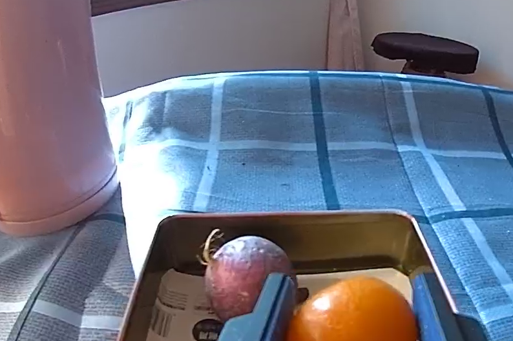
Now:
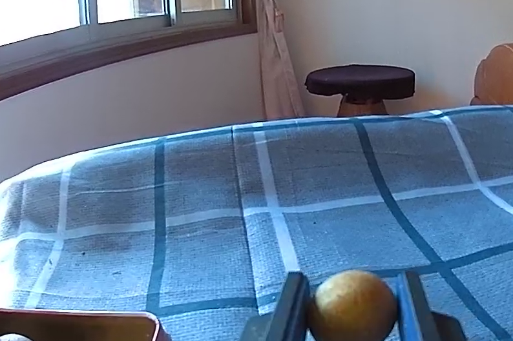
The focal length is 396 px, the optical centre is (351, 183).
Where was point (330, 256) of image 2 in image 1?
[480, 193]
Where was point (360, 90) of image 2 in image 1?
[425, 59]
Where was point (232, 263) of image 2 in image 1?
[397, 188]
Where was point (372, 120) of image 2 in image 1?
[494, 90]
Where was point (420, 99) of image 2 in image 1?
[479, 76]
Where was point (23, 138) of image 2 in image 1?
[100, 58]
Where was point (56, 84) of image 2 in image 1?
[138, 11]
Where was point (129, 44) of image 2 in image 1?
out of view
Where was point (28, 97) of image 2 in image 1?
[109, 19]
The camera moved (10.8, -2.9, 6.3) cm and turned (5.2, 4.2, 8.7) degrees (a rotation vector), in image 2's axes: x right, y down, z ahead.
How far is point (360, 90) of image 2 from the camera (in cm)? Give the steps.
In image 1: (425, 59)
Lens distortion: too large to triangulate
Estimated depth ≈ 201.5 cm
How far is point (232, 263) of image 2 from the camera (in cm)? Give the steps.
In image 1: (397, 188)
Lens distortion: too large to triangulate
Estimated depth ≈ 28.7 cm
